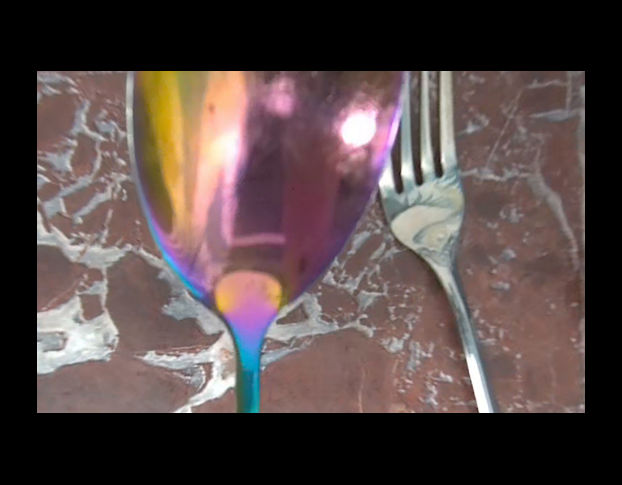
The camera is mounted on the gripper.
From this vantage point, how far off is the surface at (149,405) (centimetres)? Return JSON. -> {"estimate_cm": 14.6}
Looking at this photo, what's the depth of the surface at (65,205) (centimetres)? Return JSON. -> {"estimate_cm": 14.6}
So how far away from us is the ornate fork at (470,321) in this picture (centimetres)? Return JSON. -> {"estimate_cm": 16.5}
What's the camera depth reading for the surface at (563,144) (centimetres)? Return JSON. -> {"estimate_cm": 17.9}
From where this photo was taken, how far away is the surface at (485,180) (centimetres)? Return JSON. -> {"estimate_cm": 17.4}
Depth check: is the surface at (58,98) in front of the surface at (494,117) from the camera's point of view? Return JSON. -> {"estimate": true}
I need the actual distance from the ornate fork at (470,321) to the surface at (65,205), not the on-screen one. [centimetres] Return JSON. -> {"estimate_cm": 13.9}
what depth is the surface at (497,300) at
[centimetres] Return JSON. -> {"estimate_cm": 17.2}
